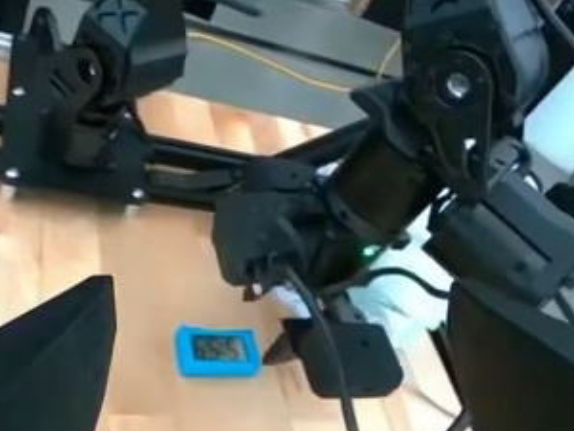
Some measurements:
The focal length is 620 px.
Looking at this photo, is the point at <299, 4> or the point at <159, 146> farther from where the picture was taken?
point at <299, 4>
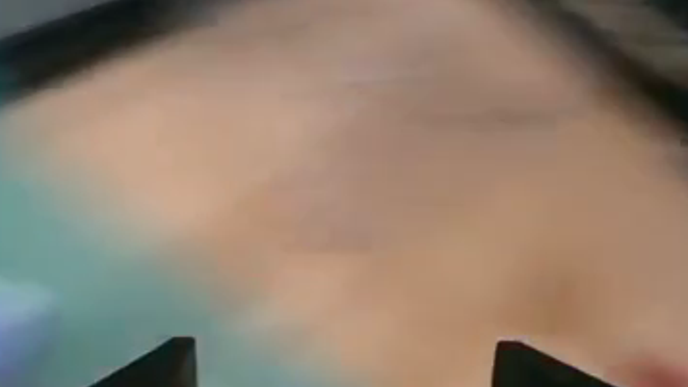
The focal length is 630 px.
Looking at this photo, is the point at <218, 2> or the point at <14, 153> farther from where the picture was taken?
point at <218, 2>
